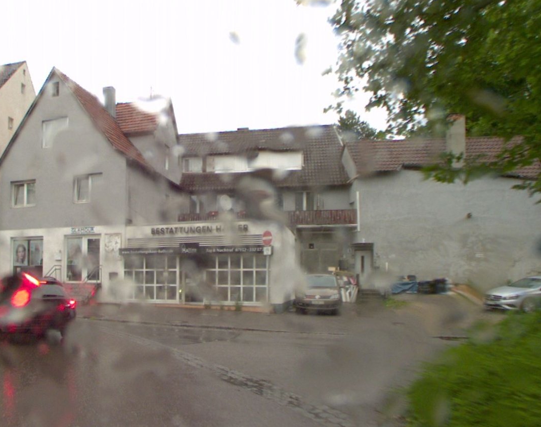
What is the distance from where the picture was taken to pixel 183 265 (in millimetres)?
21440

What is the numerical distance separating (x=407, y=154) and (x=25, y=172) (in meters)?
21.5

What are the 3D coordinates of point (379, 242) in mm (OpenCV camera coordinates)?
(5791, 1722, 30285)

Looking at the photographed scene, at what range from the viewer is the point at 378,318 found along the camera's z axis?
19.4 metres

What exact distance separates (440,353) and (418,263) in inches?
999

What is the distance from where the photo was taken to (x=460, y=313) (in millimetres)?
21653

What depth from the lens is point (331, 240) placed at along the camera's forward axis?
31.5 m

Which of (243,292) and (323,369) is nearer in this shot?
(323,369)

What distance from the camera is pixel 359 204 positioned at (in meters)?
31.3

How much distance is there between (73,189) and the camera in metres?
22.8

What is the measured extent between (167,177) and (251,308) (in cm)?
1218

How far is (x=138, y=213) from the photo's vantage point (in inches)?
929

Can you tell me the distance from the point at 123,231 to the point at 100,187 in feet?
8.87

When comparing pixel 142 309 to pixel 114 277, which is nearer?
pixel 142 309

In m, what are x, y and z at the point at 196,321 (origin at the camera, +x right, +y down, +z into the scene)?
(-2.36, 3.34, 15.19)

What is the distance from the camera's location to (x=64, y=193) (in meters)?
22.8

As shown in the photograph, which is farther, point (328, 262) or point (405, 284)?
point (328, 262)

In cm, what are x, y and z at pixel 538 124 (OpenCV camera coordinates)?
(312, -102, 718)

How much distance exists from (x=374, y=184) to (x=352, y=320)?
13.5 m

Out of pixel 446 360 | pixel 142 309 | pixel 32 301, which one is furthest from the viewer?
pixel 142 309

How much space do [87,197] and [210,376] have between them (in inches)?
698

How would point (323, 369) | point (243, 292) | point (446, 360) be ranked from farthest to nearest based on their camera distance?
point (243, 292), point (323, 369), point (446, 360)

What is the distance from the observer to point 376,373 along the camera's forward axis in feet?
28.0
